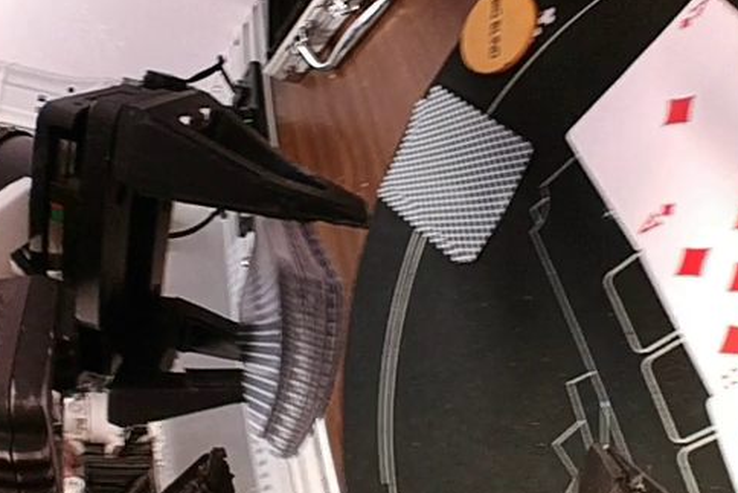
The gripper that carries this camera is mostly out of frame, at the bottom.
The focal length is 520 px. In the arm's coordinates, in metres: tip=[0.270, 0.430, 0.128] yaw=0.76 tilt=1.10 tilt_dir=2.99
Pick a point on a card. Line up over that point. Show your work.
Card: pixel (706, 95)
Spot straight below the gripper: (649, 429)
Offset right in the picture: about 0.045 m
Offset up in the picture: about 0.110 m
Picture right, in the arm's axes = (cos(yaw), sin(yaw)) = (cos(0.76), sin(0.76)) = (0.725, 0.689)
Picture up, in the arm's axes = (-sin(yaw), cos(yaw)) = (-0.689, 0.725)
Move = offset right * picture right + offset up * picture up = 0.045 * (0.725, 0.689) + 0.110 * (-0.689, 0.725) = (-0.043, 0.111) m
New position = tip + move = (0.270, 0.430) + (-0.043, 0.111) = (0.227, 0.541) m
Distance to move = sqrt((-0.043)^2 + 0.111^2) = 0.119 m
Lined up already (within 0.02 m)? 0.119 >= 0.02, so no
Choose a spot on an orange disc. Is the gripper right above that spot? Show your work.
Orange disc: pixel (500, 26)
Spot straight below the gripper: (649, 429)
Offset right in the picture: about -0.039 m
Offset up in the picture: about 0.190 m
Picture right, in the arm's axes = (cos(yaw), sin(yaw)) = (cos(0.76), sin(0.76)) = (0.725, 0.689)
Picture up, in the arm's axes = (-sin(yaw), cos(yaw)) = (-0.689, 0.725)
Move = offset right * picture right + offset up * picture up = -0.039 * (0.725, 0.689) + 0.190 * (-0.689, 0.725) = (-0.159, 0.111) m
New position = tip + move = (0.270, 0.430) + (-0.159, 0.111) = (0.111, 0.541) m
Distance to move = sqrt((-0.159)^2 + 0.111^2) = 0.194 m
Lined up (within 0.02 m)? 0.194 >= 0.02, so no
